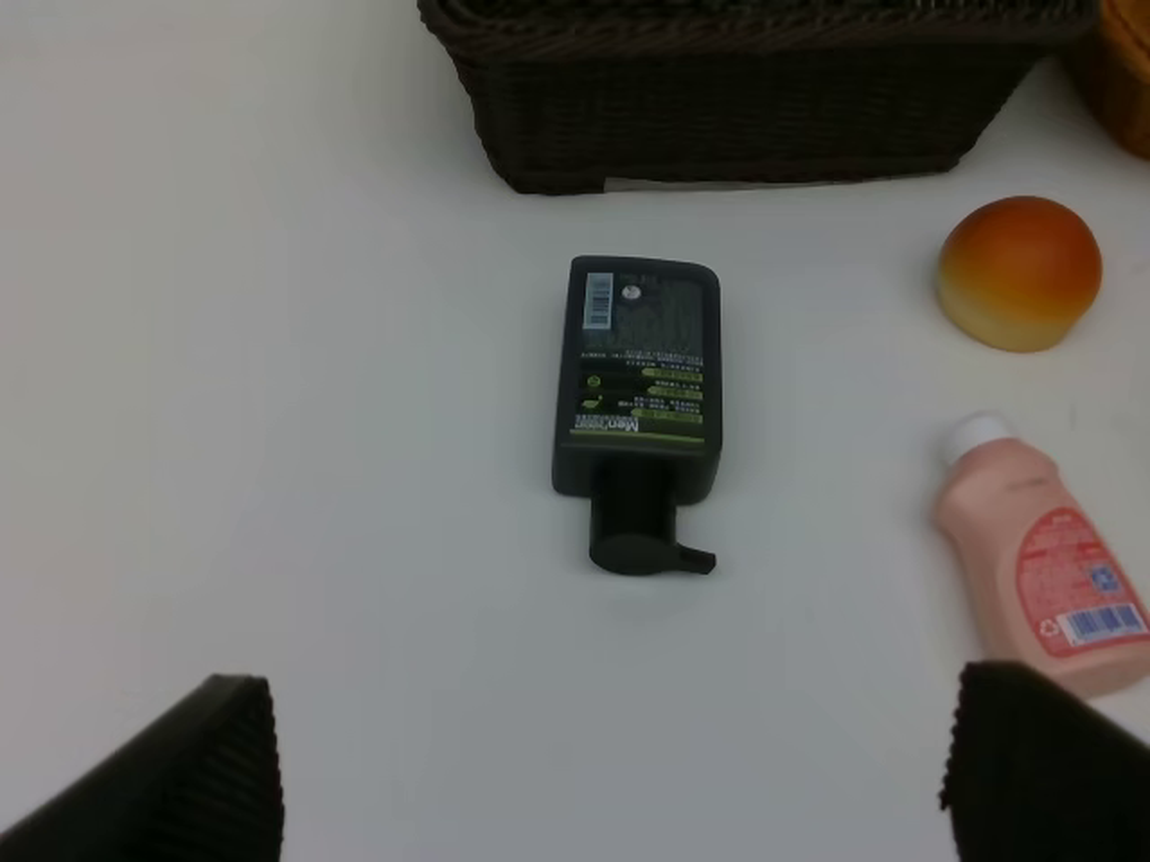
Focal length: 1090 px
(1) The dark green pump bottle at (x=638, y=388) — depth?
Solution: 41.7 centimeters
(2) Would you mind estimating how wide the dark green pump bottle at (x=638, y=388) is?
Solution: 6.3 centimeters
(3) How far back from the lens is the small pink bottle at (x=1048, y=564)?
Solution: 38.5 centimeters
